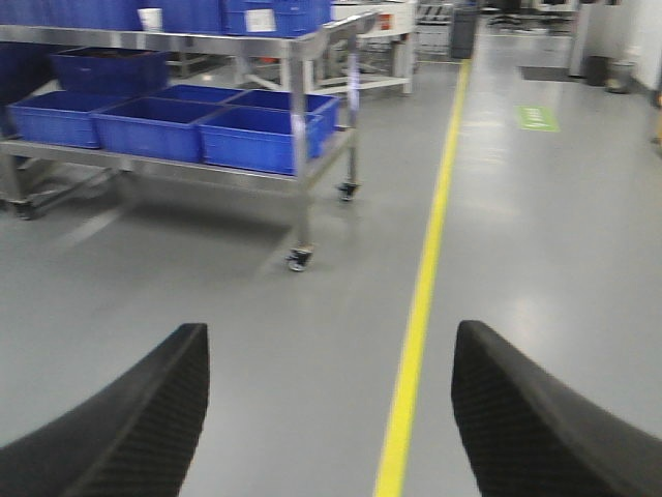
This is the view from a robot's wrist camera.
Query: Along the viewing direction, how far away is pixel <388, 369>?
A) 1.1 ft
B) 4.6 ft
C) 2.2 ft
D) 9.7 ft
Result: B
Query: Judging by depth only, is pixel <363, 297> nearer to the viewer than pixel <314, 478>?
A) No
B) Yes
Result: A
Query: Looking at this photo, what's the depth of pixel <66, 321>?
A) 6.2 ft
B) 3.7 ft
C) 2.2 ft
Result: A
